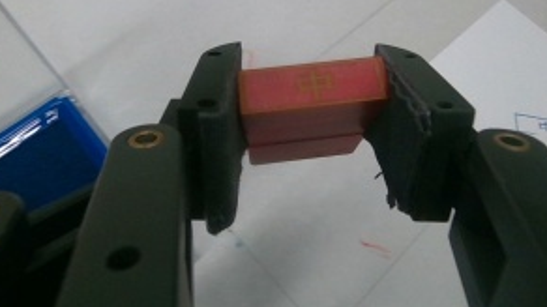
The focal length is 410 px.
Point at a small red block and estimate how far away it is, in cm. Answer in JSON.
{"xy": [310, 103], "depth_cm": 9.7}
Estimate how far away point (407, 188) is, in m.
0.089
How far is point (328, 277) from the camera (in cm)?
16.7
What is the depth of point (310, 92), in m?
0.098
